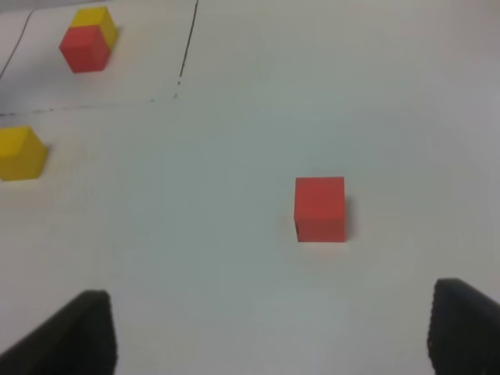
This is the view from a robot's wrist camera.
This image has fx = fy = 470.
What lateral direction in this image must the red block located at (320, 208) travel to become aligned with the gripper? left
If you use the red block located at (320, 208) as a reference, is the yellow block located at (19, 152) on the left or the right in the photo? left
